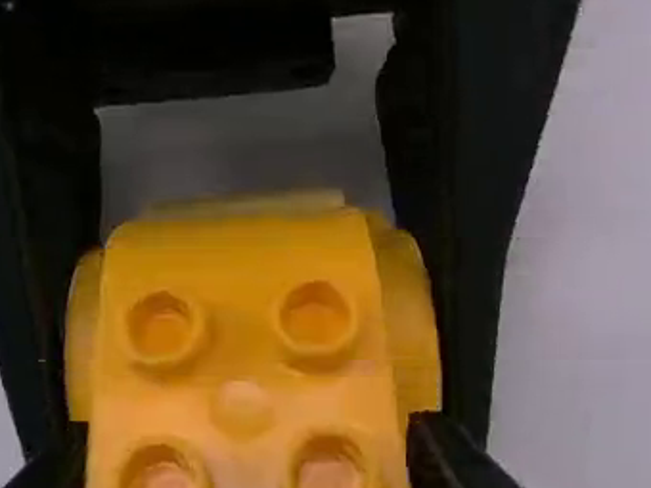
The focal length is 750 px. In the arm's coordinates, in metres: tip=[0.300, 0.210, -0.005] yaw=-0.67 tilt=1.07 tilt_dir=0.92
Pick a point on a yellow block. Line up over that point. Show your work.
Yellow block: pixel (242, 381)
Spot straight below the gripper: (260, 460)
Error right in the image: about -0.002 m
Error up in the image: about 0.004 m
Image right, in the arm's axes = (cos(yaw), sin(yaw)) = (cos(-0.67), sin(-0.67)) = (0.784, -0.621)
Image up, in the arm's axes = (-sin(yaw), cos(yaw)) = (0.621, 0.784)
Move = error right * image right + error up * image up = -0.002 * (0.784, -0.621) + 0.004 * (0.621, 0.784) = (0.001, 0.004) m
Goal = tip + move = (0.300, 0.210) + (0.001, 0.004) = (0.301, 0.214) m
Distance to move = sqrt(0.001^2 + 0.004^2) = 0.004 m
Lined up to begin with (within 0.02 m)? 0.004 < 0.02, so yes
